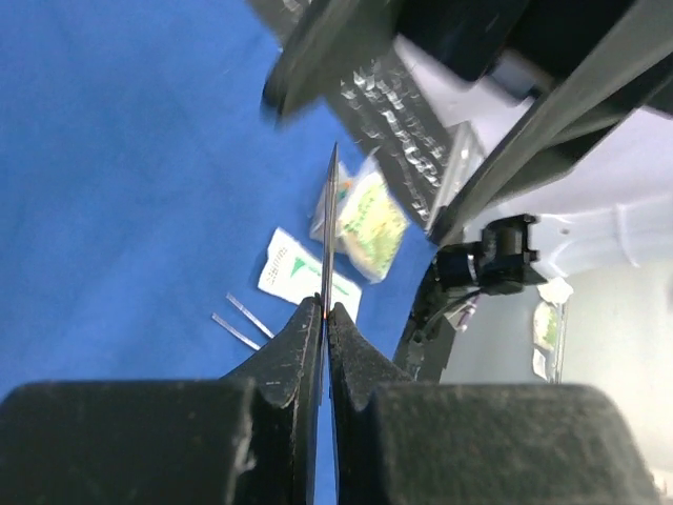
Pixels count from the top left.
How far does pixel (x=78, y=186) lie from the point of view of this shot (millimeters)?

About 267 mm.

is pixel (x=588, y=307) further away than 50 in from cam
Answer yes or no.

Yes.

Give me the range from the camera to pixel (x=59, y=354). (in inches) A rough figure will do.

About 10 in.

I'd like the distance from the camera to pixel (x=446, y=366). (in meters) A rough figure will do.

About 0.57 m.

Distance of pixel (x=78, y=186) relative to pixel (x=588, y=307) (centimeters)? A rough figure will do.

About 257 cm.

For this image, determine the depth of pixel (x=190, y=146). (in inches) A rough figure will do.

About 13 in.

